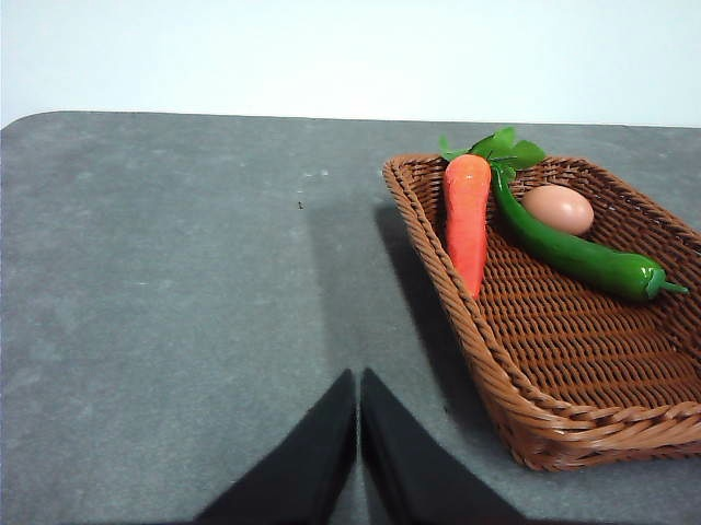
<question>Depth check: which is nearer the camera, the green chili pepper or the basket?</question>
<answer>the basket</answer>
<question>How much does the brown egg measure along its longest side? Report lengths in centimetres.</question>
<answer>6 centimetres</answer>
